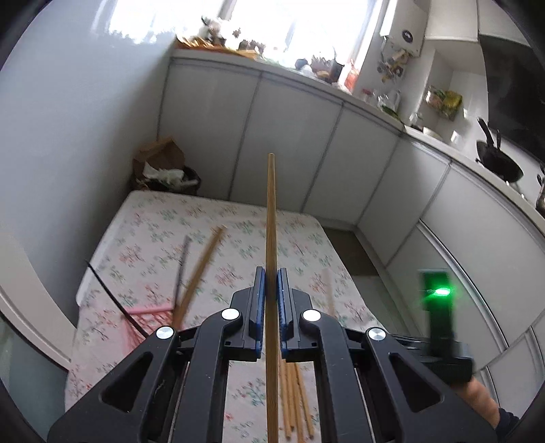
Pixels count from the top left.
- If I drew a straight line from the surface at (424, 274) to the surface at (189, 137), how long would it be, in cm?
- roughly 95.1 centimetres
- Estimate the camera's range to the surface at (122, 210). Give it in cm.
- roughly 43.7 centimetres
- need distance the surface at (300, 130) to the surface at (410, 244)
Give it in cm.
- roughly 74.1 centimetres
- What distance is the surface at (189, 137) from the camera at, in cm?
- roughly 83.0 centimetres
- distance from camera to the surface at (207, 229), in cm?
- roughly 48.8 centimetres
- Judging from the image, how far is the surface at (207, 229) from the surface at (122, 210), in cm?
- roughly 23.8 centimetres
